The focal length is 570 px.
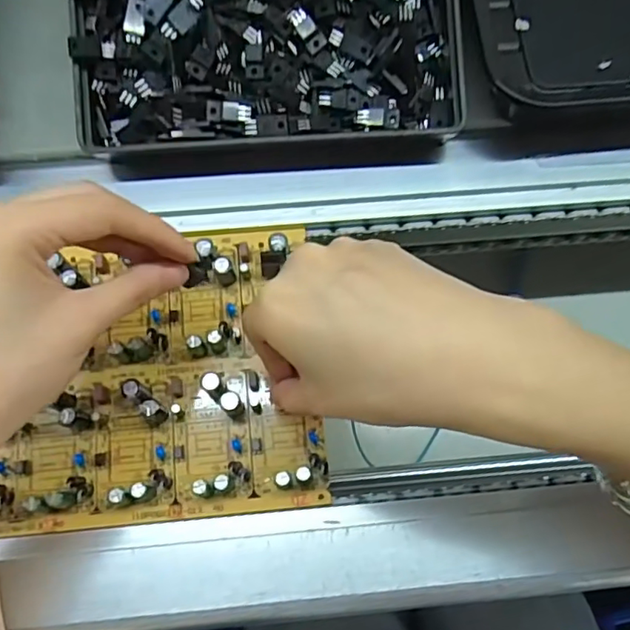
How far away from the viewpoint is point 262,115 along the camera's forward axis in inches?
12.01

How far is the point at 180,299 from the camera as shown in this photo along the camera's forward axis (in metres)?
0.310

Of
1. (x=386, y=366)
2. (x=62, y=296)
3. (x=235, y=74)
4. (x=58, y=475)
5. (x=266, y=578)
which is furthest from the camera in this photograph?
(x=235, y=74)

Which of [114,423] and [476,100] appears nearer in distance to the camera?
[114,423]

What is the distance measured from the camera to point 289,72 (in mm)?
309

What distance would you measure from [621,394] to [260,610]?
0.178 m

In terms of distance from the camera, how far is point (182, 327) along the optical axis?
11.96 inches

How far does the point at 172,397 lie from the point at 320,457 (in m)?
0.081

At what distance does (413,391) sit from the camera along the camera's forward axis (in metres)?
0.187

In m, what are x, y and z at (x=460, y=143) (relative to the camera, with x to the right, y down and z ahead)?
(0.087, -0.100, 0.351)

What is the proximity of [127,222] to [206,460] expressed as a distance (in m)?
0.124

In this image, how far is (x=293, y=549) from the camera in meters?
0.256

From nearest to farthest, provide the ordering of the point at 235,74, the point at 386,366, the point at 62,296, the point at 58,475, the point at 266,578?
the point at 386,366
the point at 62,296
the point at 266,578
the point at 58,475
the point at 235,74

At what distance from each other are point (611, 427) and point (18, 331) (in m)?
0.199

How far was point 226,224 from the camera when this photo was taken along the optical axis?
323mm

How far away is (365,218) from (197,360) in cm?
12.1

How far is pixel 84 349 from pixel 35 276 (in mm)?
32

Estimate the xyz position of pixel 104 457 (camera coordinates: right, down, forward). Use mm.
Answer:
(-104, 72, 282)

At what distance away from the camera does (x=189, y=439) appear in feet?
0.932

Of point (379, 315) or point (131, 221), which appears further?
point (131, 221)

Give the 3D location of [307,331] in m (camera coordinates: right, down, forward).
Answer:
(-0.002, 0.006, 0.199)

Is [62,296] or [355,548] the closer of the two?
[62,296]

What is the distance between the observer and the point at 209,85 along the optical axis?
1.001 feet
